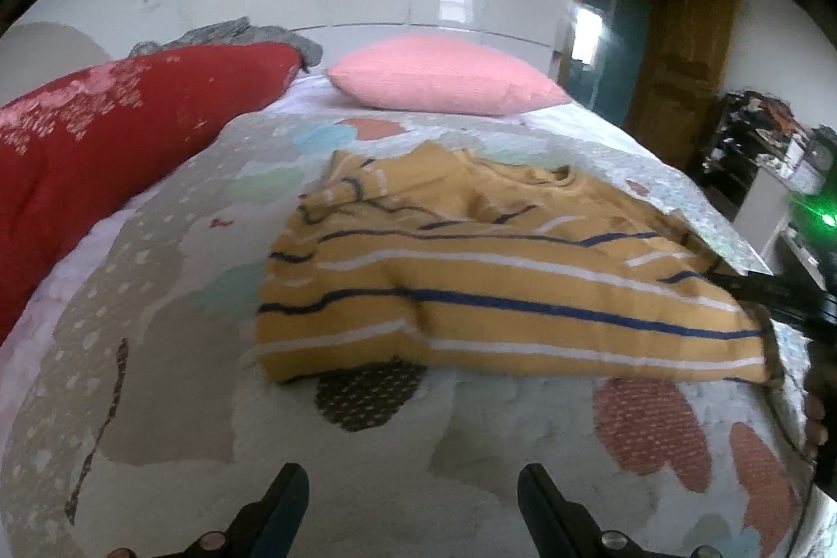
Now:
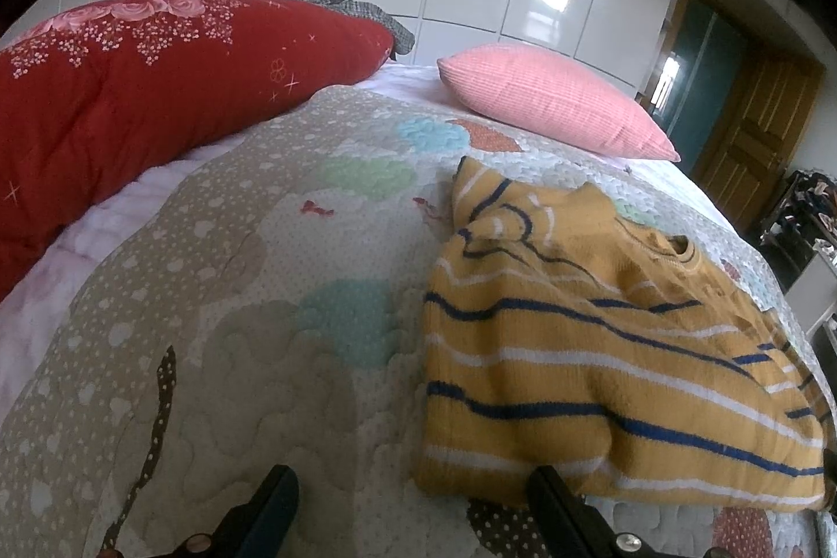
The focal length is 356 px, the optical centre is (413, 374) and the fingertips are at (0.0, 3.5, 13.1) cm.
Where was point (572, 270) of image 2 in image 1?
[410, 212]
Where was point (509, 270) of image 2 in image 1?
[332, 221]
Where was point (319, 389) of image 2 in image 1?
[215, 338]
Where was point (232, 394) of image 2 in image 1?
[162, 355]
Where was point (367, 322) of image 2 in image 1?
[251, 290]
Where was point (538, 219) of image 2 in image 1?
[368, 180]
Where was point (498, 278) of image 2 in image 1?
[326, 228]
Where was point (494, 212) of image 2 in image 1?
[328, 186]
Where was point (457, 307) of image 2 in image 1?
[298, 256]
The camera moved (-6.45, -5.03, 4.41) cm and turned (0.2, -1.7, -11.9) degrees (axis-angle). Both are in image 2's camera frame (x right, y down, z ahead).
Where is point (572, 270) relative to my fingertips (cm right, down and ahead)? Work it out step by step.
In image 1: (410, 212)
Lens distortion: too large to triangulate
Depth ≈ 19.2 cm
Right of the camera ≈ 9.5 cm
Down from the camera ≈ -6.2 cm
From the fingertips = (right, down, depth) - fingertips = (9.5, -6.2, 19.2) - (0.0, 3.5, 13.1) = (9.5, -9.7, 6.1) cm
Would closing now pinch that exact spot? no
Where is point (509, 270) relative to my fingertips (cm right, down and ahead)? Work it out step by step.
In image 1: (332, 221)
Lens distortion: too large to triangulate
Depth ≈ 14.7 cm
Right of the camera ≈ 4.2 cm
Down from the camera ≈ -4.5 cm
From the fingertips = (right, down, depth) - fingertips = (4.2, -4.5, 14.7) - (0.0, 3.5, 13.1) = (4.2, -8.0, 1.6) cm
Would closing now pinch that exact spot? no
